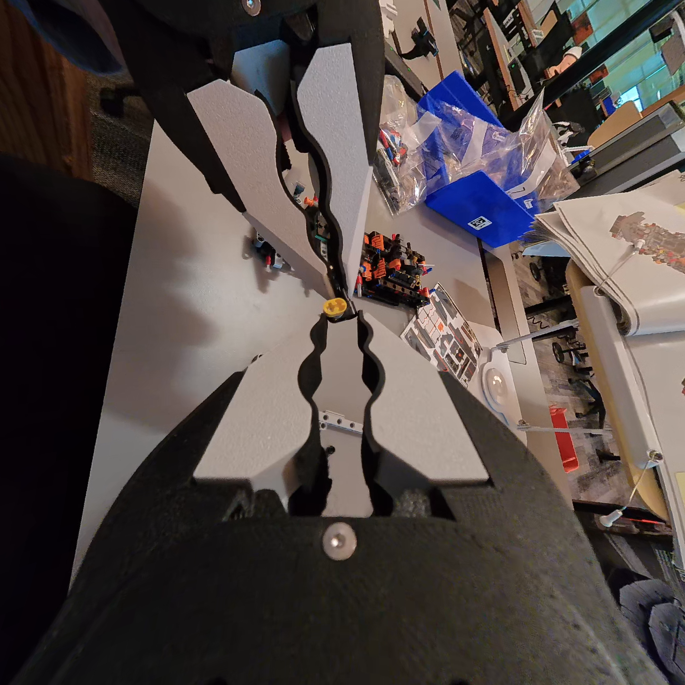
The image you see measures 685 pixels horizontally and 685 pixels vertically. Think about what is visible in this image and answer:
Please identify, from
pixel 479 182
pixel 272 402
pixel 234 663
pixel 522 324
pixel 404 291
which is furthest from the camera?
pixel 522 324

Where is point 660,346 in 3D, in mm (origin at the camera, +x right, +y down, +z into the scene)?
(363, 5, 328)

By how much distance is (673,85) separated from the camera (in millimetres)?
4895

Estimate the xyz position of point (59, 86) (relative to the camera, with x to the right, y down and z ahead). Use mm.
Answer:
(-450, -408, 457)

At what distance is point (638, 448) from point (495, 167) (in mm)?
433

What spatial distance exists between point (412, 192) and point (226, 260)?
1.102ft

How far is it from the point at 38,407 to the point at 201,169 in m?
0.16

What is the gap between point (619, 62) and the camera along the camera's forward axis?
4.71 meters

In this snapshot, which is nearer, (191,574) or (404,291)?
(191,574)

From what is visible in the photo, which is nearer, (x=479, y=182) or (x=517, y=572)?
(x=517, y=572)

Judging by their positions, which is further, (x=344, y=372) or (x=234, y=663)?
(x=344, y=372)

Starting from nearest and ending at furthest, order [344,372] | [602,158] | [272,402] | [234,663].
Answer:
[234,663], [272,402], [344,372], [602,158]

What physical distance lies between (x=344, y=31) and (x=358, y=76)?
13mm

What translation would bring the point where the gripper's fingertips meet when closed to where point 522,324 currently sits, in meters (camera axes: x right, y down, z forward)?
(0.416, -0.028, 0.512)

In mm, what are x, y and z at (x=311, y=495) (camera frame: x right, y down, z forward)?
(-26, 131, 245)

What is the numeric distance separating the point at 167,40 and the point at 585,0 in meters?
8.31

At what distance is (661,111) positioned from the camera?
65.1 centimetres

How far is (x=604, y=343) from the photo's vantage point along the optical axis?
34.1 centimetres

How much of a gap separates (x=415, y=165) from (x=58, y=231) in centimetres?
47.4

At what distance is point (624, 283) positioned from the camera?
0.34 m

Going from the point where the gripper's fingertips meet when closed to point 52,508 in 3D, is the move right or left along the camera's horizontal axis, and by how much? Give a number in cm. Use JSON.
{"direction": "left", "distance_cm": 15.7}

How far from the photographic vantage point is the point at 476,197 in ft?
1.62

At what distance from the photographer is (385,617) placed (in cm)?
4.1

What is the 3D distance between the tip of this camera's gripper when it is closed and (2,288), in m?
0.20

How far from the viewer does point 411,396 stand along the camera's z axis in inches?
3.31

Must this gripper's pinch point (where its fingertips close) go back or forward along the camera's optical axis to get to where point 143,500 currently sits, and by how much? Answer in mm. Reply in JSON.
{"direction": "back", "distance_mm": 94}

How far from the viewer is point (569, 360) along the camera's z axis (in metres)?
3.40
